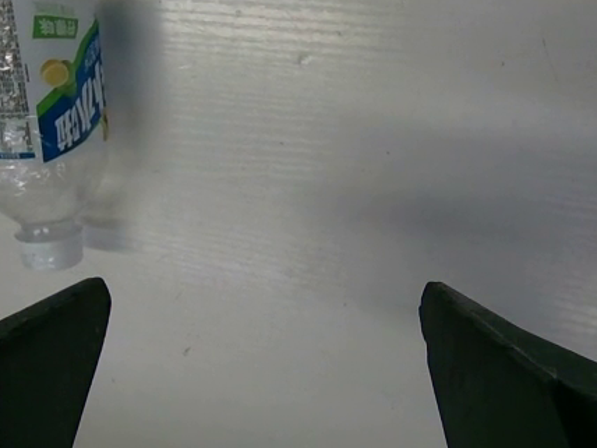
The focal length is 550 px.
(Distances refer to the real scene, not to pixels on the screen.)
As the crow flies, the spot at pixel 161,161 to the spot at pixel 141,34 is 6.3 centimetres.
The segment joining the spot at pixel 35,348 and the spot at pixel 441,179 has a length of 19.3 centimetres.
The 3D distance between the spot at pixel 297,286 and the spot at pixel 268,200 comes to 4.8 centimetres.
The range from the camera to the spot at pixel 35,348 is 10.8 centimetres.
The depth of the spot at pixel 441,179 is 25.3 centimetres.
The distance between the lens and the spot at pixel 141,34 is 26.2 centimetres.
